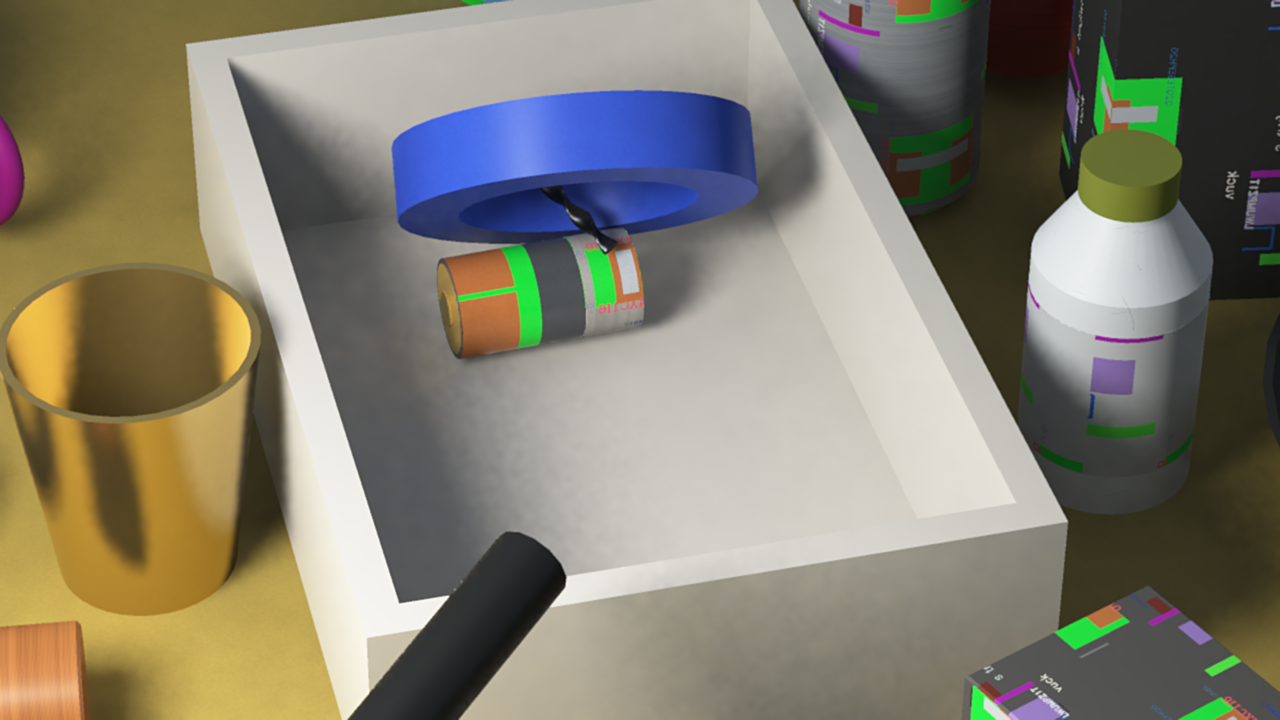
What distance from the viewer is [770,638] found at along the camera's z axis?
1.12 m

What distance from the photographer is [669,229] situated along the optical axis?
1.35 m

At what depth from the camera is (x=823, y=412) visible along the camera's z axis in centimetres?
127.5

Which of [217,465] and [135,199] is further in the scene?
[135,199]

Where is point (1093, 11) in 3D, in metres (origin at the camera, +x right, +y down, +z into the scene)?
(0.148, -0.113, 1.303)

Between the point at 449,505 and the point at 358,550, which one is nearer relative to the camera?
the point at 358,550

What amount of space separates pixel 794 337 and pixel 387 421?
13.8 centimetres

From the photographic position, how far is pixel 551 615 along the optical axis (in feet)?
3.59

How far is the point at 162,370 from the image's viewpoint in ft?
3.99

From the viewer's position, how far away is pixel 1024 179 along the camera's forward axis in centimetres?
138.2

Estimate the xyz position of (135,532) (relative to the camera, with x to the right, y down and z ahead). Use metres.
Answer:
(-0.148, 0.051, 1.174)

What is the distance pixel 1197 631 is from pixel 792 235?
29.1 centimetres

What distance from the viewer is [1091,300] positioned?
1.19m

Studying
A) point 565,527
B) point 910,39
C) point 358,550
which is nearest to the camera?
point 358,550

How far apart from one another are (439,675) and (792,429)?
0.926ft

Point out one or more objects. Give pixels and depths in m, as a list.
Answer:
- bottle (1116, 330): 1.197 m

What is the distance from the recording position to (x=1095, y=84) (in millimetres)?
1305

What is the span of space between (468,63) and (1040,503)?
0.30 metres
